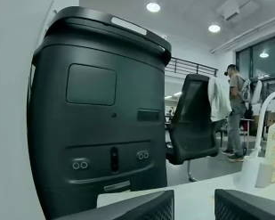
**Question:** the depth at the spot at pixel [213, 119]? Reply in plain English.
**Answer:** Its depth is about 30.8 in.

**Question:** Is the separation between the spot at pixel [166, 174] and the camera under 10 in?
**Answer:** Nope

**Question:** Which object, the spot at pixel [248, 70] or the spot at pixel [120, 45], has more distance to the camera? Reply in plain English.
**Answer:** The spot at pixel [248, 70] lies farther out.

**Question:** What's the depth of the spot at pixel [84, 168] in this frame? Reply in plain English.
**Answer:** 17.4 in.

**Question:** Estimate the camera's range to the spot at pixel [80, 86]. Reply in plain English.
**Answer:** Maybe 17.6 in.

